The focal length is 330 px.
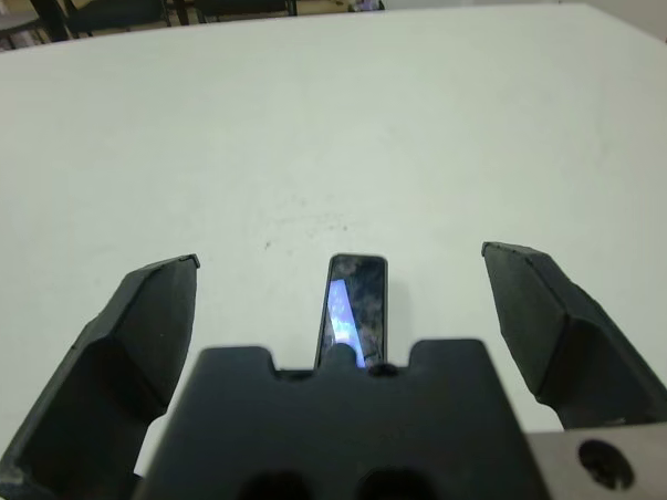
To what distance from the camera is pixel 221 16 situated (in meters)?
1.779

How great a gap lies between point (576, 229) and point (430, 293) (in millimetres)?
106

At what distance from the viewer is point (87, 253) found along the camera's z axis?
0.607 ft

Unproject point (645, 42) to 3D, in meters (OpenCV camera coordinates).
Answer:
(0.410, -0.274, 0.412)

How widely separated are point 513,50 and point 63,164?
450 millimetres

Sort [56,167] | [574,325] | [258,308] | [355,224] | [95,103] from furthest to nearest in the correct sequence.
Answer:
[95,103] → [56,167] → [355,224] → [258,308] → [574,325]

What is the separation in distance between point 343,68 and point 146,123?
19.3 centimetres

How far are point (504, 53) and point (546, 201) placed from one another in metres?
0.257

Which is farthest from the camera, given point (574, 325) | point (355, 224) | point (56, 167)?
point (56, 167)

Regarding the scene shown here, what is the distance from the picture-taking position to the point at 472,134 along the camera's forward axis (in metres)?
0.260

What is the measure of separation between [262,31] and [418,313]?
41.7 cm

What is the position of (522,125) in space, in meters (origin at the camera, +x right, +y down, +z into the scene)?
(0.155, -0.102, 0.269)

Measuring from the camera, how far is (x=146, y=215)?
20.4 centimetres

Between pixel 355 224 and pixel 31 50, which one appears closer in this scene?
pixel 355 224

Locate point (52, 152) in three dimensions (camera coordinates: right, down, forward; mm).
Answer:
(-208, -72, 254)

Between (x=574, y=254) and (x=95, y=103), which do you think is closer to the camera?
(x=574, y=254)

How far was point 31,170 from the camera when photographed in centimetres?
23.8

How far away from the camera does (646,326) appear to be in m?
0.146

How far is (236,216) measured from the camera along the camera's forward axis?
0.203 m

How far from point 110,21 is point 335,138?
1.965m

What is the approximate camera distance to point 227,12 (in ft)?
5.464

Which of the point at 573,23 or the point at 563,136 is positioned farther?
the point at 573,23

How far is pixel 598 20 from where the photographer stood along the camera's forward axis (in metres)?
0.461
